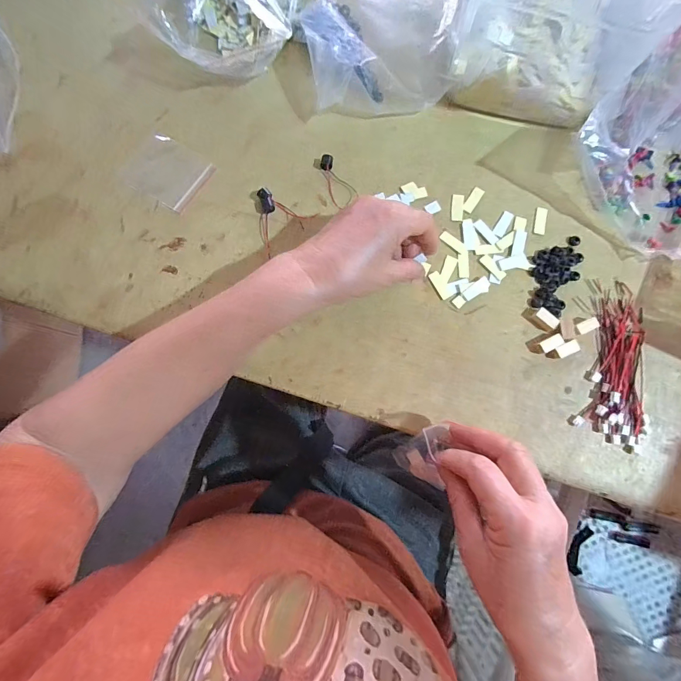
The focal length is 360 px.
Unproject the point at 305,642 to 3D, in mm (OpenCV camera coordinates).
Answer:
(-23, 198, 237)

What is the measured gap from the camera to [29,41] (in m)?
0.38

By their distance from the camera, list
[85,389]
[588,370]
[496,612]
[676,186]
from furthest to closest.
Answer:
[676,186], [588,370], [85,389], [496,612]

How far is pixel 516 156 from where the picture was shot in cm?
37.0

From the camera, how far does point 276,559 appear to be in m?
0.29

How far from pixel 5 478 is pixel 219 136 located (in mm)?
340

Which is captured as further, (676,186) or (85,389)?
(676,186)

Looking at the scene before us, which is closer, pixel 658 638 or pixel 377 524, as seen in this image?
pixel 377 524

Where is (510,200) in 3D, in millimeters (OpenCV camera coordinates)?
(169, -139, 359)

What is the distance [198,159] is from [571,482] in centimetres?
46.3

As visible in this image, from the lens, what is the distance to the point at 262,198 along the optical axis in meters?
0.35

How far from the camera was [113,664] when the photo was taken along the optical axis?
0.600 feet

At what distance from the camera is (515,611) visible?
0.22m

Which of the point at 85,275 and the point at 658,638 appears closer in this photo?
the point at 85,275

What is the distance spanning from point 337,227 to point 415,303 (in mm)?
109

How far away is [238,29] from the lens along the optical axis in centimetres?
38.6

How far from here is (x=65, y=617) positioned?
206 mm

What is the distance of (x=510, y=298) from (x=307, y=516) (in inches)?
11.79

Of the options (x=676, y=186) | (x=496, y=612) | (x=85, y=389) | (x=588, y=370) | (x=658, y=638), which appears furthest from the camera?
(x=658, y=638)

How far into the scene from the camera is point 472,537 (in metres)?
0.24

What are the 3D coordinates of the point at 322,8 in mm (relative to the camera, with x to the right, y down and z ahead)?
(-18, -329, 357)

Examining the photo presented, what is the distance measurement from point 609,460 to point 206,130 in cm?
49.7

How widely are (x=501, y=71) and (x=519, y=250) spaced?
0.561ft
